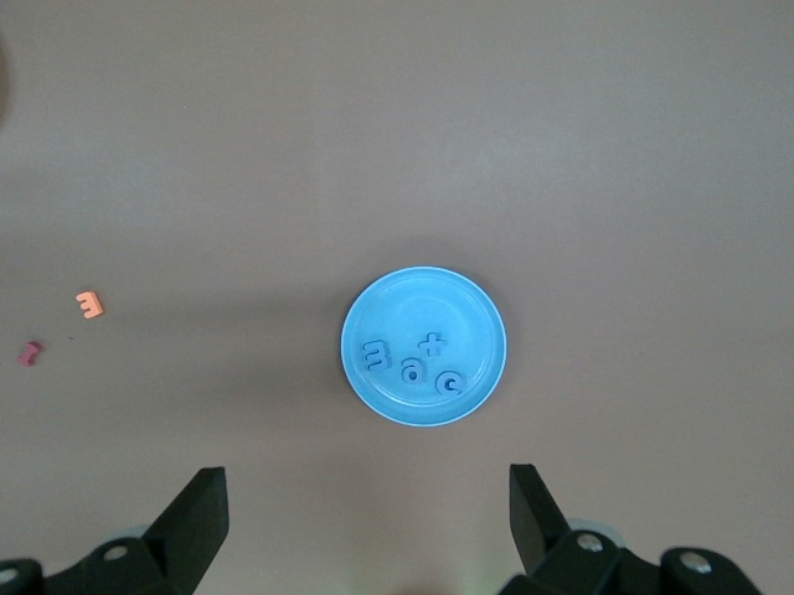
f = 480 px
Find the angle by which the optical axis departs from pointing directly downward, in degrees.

10°

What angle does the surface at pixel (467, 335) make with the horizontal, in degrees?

6°

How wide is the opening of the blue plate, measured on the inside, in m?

0.185m

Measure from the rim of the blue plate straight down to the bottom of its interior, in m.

0.018m

